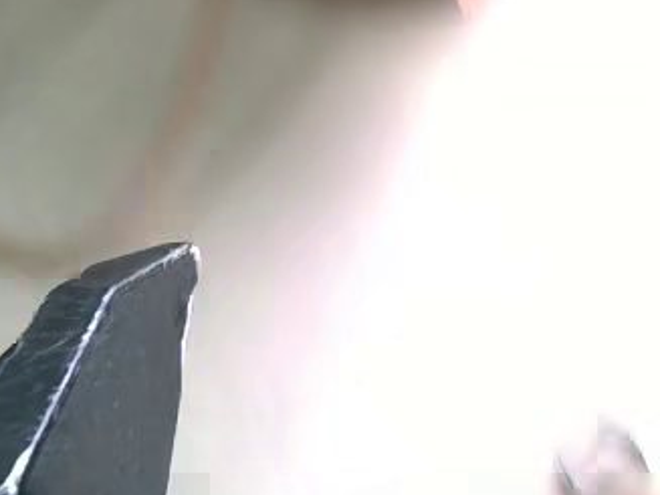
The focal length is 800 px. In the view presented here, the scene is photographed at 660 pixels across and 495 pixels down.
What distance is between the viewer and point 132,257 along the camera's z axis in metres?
0.093

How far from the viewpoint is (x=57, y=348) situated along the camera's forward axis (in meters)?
0.071

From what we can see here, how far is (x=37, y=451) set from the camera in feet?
0.205

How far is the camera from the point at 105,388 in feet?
0.242

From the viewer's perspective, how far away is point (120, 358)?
0.254 feet
